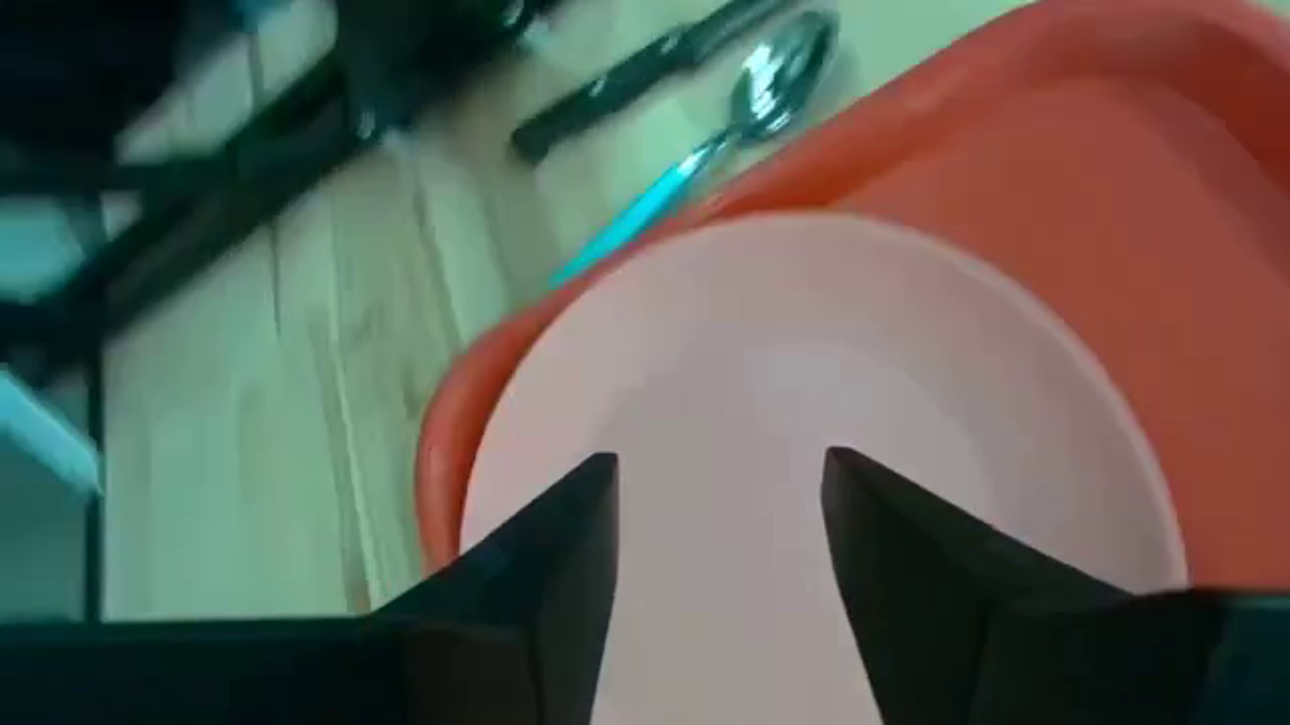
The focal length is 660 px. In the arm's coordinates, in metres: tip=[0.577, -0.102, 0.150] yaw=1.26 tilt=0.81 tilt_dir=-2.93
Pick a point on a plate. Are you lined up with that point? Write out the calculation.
Plate: pixel (807, 363)
Going straight down, the gripper lands at: (877, 532)
Offset right in the image ≈ -0.019 m
Offset up in the image ≈ 0.062 m
Image right, in the arm's axes = (cos(yaw), sin(yaw)) = (cos(1.26), sin(1.26)) = (0.306, 0.952)
Image up, in the arm's axes = (-sin(yaw), cos(yaw)) = (-0.952, 0.306)
Move = offset right × image right + offset up × image up = -0.019 × (0.306, 0.952) + 0.062 × (-0.952, 0.306) = (-0.065, 0.001) m
Target = tip + move = (0.577, -0.102) + (-0.065, 0.001) = (0.512, -0.101) m
Distance to move = √((-0.065)² + 0.001²) = 0.065 m
Lined up (within 0.02 m)? 0.065 ≥ 0.02, so no
